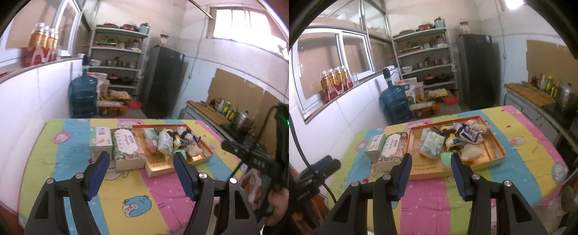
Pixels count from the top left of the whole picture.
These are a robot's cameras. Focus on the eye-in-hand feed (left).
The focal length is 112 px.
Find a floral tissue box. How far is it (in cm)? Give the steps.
Position in the image: (127, 146)
Edge pixels: (113, 150), (141, 147)
Size in pixels = sqrt((141 - 113)^2 + (150 - 147)^2) = 28 px
Actual size: about 8.0 cm
Depth = focal length * actual size / size in pixels = 112 * 8.0 / 28 = 32.0 cm
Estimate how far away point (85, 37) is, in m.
1.408
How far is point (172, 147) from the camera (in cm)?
38.8
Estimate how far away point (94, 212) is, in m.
0.175
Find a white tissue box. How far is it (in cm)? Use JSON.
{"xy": [100, 140], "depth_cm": 29.1}
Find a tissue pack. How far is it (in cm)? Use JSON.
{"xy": [165, 143], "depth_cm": 35.0}
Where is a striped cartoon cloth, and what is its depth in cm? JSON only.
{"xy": [137, 199], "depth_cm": 23.3}
